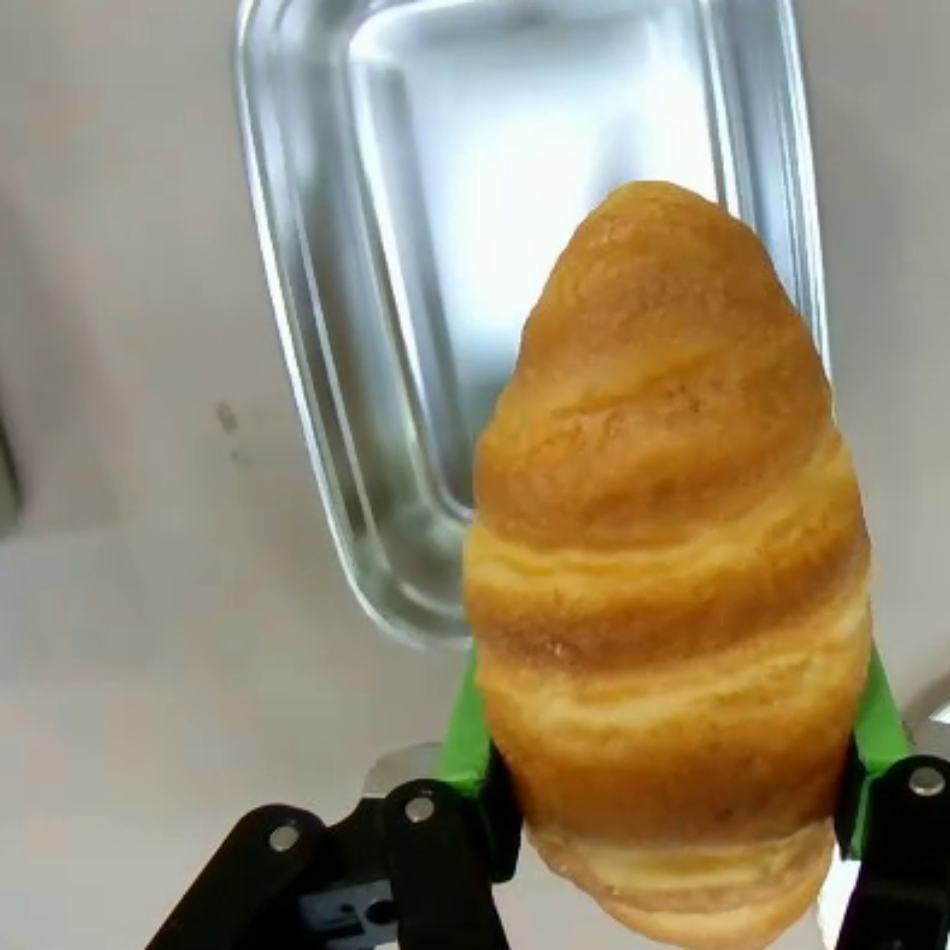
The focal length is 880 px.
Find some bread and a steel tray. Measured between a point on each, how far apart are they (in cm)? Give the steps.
Bread: pixel (669, 550), depth ~ 10.4 cm
Steel tray: pixel (454, 83), depth ~ 22.7 cm
Offset across the image ~ 12.4 cm
Depth offset = 22.7 - 10.4 = 12.3 cm
Distance = sqrt(offset across the image**2 + depth offset**2) = sqrt(12.4**2 + 12.3**2) = 17.5 cm
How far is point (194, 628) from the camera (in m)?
0.29
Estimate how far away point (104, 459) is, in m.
0.27
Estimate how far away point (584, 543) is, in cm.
10.6
